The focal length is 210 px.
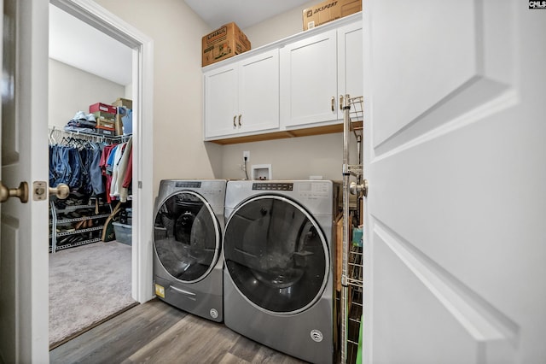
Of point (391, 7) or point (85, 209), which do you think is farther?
point (85, 209)

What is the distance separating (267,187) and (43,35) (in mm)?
984

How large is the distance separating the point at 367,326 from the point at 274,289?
61 centimetres

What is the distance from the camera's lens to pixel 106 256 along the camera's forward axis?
2484 millimetres

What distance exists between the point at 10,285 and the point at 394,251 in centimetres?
107

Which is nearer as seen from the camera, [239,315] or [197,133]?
[239,315]

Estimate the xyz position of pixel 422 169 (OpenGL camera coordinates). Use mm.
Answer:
(214, 18, -300)

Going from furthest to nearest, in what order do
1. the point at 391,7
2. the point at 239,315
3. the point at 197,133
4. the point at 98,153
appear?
the point at 98,153, the point at 197,133, the point at 239,315, the point at 391,7

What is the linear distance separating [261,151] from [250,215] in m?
1.04

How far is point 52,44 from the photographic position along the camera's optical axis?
8.75 ft

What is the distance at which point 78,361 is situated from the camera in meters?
1.08

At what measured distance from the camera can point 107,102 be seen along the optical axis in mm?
3674

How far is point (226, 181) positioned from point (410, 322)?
121 cm

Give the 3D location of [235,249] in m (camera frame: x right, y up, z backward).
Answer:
(-0.23, -0.41, -1.27)

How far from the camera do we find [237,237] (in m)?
1.27

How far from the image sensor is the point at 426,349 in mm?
282

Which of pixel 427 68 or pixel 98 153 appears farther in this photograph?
pixel 98 153

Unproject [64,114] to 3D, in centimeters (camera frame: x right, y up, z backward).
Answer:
(-314, 102, -316)

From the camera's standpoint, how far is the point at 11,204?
66 centimetres

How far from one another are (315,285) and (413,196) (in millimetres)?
878

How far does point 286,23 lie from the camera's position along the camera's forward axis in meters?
2.00

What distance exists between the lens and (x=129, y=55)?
2939 mm

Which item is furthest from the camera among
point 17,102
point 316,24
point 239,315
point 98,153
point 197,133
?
point 98,153
